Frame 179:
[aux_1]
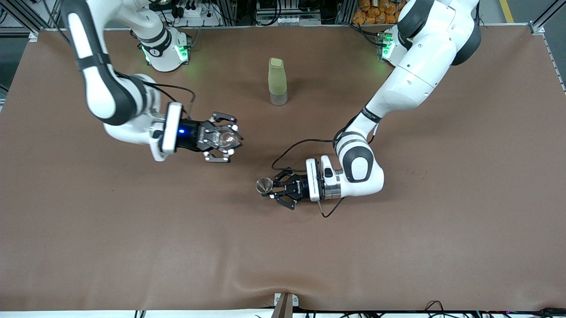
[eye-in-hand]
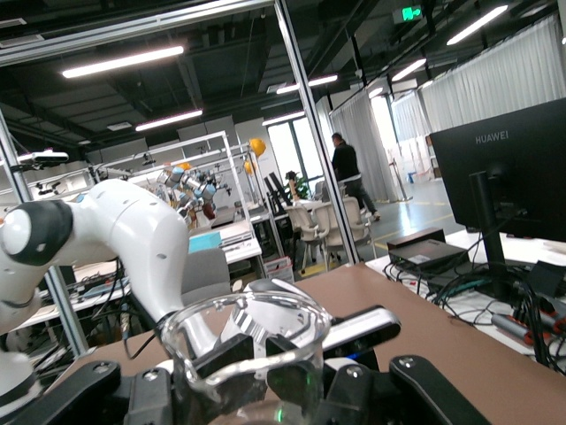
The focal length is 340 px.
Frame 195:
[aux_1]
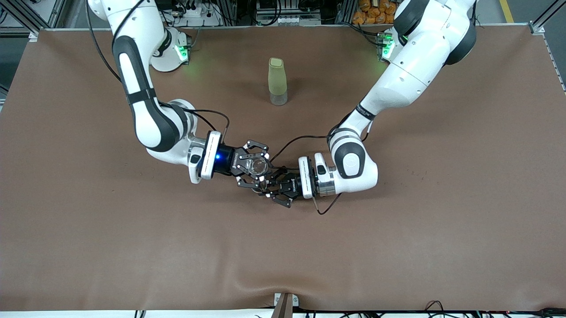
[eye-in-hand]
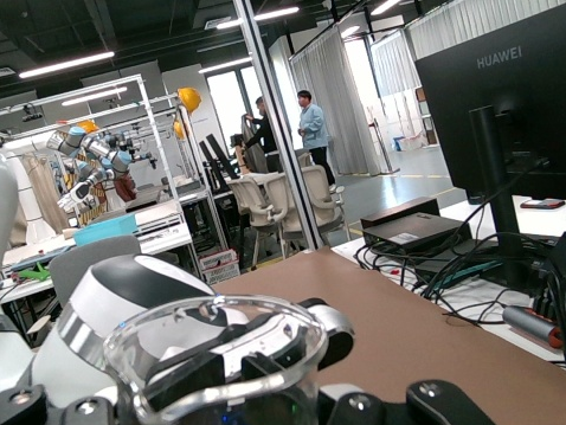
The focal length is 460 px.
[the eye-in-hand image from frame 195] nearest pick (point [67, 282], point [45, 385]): Point [45, 385]
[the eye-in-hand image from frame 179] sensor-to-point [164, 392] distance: 10.1 cm
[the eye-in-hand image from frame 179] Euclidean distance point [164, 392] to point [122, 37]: 150.8 cm
